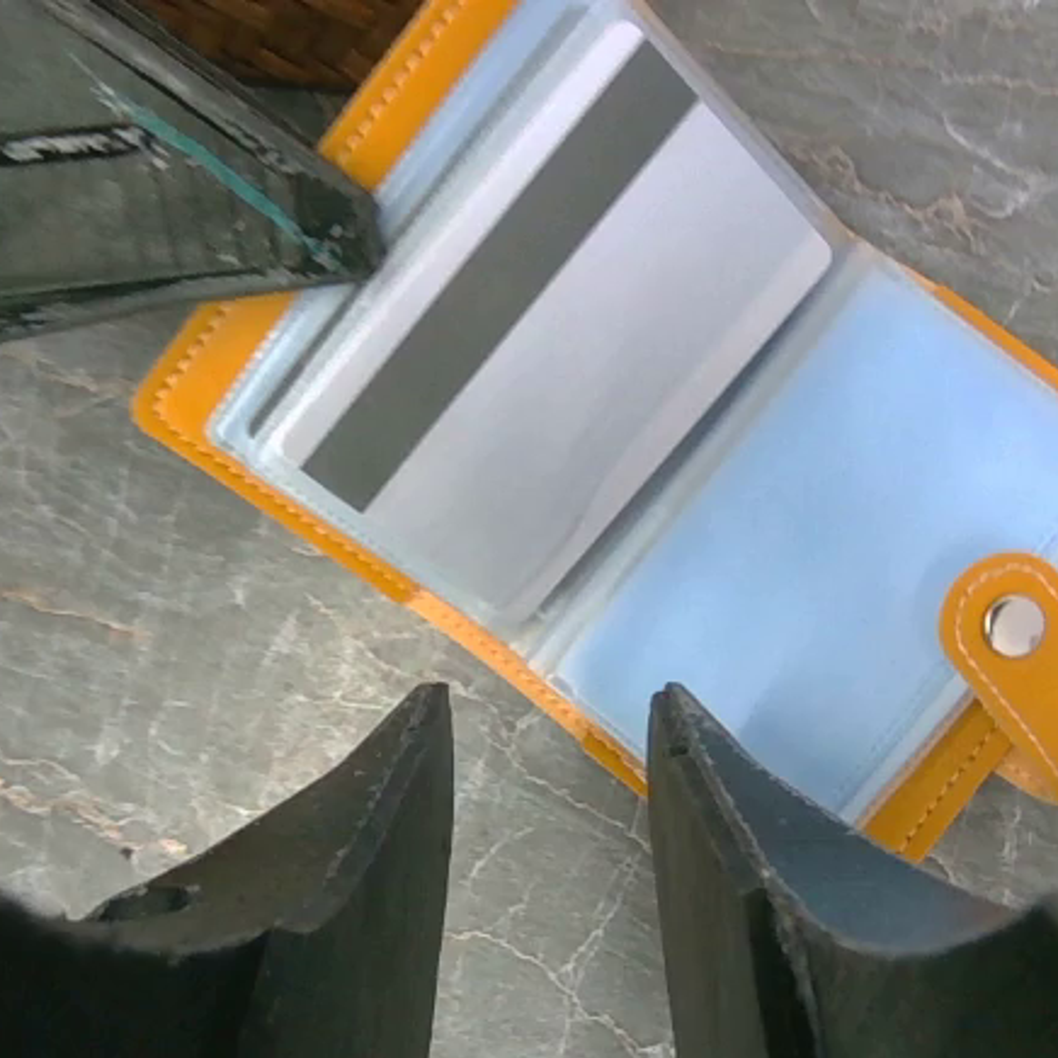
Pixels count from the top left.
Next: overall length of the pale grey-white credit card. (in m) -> 0.085
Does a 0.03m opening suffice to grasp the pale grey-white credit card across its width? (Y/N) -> N
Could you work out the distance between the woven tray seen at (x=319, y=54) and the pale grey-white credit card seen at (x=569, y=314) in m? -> 0.098
